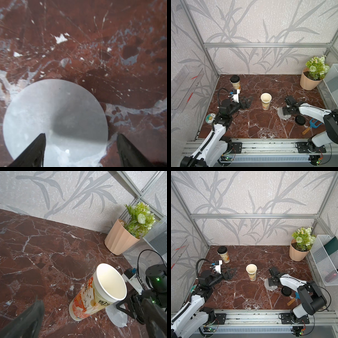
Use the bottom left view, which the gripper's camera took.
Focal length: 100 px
Counting only the direction the gripper points, the open white printed paper cup at pixel (89, 301) is ahead of the jaw tips by 3.7in.
I need to move sideways to line up with the open white printed paper cup at pixel (89, 301), and the move is 0.3in to the left.
